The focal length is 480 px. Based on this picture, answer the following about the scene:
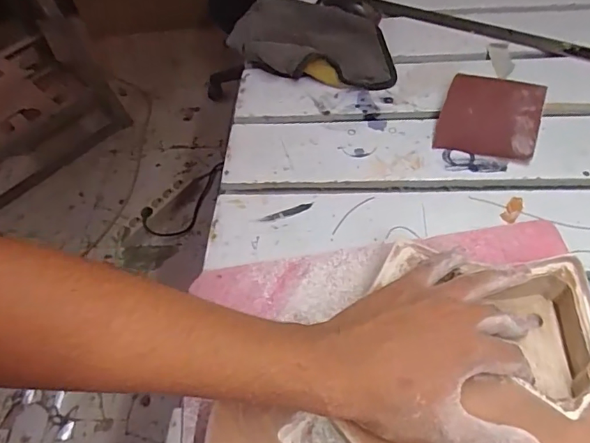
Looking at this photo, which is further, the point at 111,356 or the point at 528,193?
the point at 528,193

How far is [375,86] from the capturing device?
563 mm

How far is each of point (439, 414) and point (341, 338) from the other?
7.2cm

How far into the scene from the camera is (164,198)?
1.51 meters

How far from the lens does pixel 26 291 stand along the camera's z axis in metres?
0.23

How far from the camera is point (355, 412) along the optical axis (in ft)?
0.96

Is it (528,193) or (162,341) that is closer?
(162,341)

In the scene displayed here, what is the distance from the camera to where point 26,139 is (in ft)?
5.55

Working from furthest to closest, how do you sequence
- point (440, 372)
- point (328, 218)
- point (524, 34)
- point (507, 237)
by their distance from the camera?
point (524, 34) → point (328, 218) → point (507, 237) → point (440, 372)

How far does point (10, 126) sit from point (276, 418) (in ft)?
5.61

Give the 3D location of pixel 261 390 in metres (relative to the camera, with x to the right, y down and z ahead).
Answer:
(-0.018, 0.092, 0.273)

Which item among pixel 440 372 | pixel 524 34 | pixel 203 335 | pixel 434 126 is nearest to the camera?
pixel 203 335

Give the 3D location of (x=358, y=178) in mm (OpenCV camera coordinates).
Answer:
(68, -46, 496)

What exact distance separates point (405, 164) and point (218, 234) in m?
0.21

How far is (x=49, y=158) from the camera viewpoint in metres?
1.73

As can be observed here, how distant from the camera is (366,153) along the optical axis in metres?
0.51

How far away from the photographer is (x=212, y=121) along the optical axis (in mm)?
1788

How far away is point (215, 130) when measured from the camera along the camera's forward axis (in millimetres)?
1778

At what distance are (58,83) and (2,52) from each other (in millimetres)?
432

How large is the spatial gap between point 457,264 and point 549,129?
0.767 ft

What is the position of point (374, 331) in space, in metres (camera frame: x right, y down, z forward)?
(0.052, 0.070, 0.313)

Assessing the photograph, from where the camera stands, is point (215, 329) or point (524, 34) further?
point (524, 34)

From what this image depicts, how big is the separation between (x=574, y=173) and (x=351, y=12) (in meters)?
0.33
